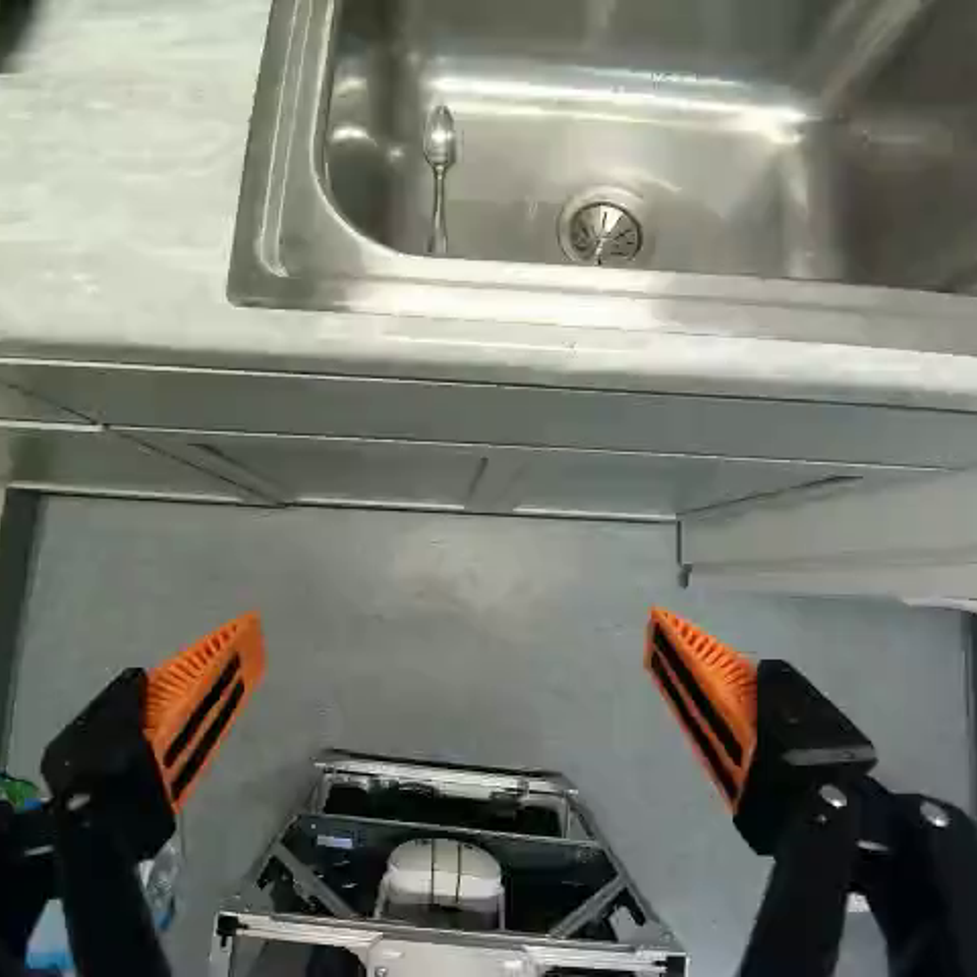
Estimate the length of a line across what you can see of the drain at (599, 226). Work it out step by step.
Physical size ≈ 9.8 cm
Opposite edges: (558, 226), (642, 226)
Size in the image = 642 − 558 = 84 px
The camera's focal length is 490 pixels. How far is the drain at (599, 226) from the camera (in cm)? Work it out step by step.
Depth = focal length × physical size ÷ size in the image = 490 × 9.8 ÷ 84 = 57.2 cm
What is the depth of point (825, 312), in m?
0.318
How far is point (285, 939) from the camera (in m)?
0.500
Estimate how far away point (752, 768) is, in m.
0.116
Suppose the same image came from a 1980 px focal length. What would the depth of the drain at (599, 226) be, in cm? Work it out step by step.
Depth = focal length × physical size ÷ size in the image = 1980 × 9.8 ÷ 84 = 231.0 cm
